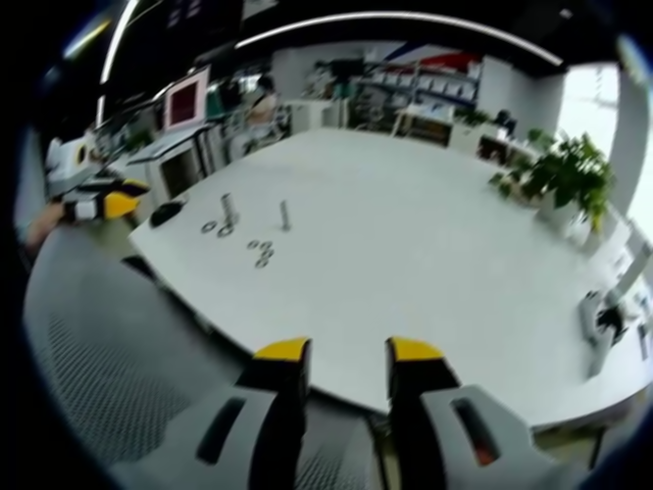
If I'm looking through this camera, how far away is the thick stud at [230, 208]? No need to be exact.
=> 401 mm.
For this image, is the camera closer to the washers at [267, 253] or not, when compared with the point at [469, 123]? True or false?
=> True.
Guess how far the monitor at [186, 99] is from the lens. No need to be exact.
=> 539 mm.
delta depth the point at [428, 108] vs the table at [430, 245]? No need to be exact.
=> 2194 mm.
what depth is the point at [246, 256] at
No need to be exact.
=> 352 mm.
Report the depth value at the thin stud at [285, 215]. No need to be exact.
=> 392 mm.
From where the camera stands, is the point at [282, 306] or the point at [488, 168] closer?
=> The point at [282, 306].
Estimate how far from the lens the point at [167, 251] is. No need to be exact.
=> 354 mm.
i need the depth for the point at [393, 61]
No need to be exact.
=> 3610 mm.
